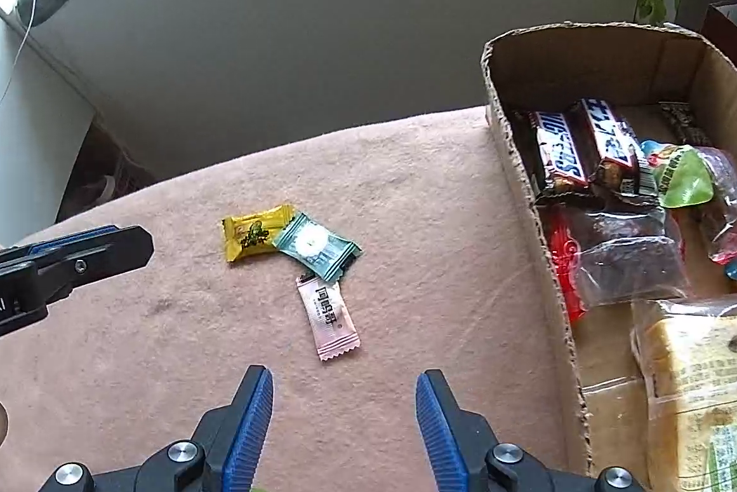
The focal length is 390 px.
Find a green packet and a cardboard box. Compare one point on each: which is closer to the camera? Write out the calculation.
Green packet: pixel (305, 239), depth ≈ 21.9 cm
Cardboard box: pixel (548, 67), depth ≈ 17.3 cm
Compare the depths: 17.3 < 21.9
Closer to the camera: cardboard box
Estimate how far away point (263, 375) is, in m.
0.112
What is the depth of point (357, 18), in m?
0.549
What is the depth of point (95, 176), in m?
0.759
